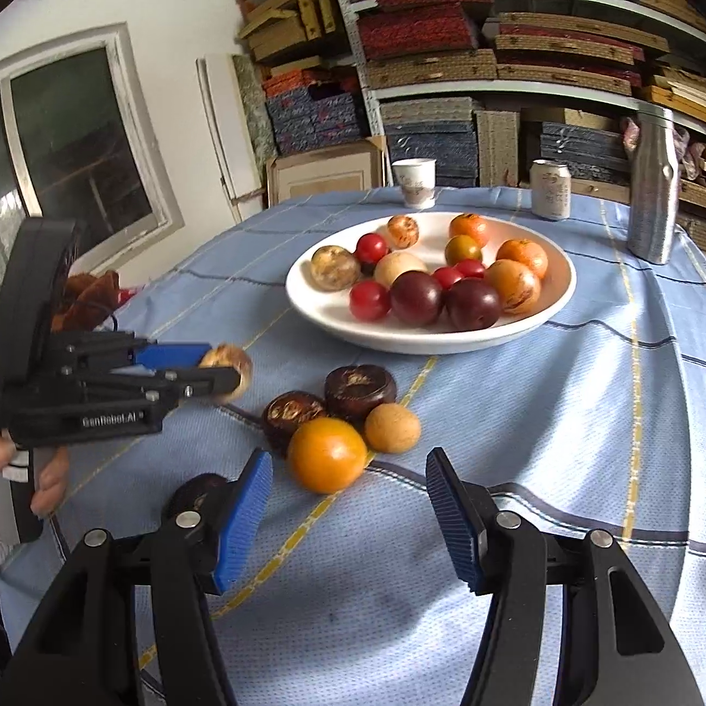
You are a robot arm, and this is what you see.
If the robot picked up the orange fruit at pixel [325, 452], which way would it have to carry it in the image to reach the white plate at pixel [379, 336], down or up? Up.
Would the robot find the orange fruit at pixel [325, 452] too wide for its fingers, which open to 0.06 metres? No.
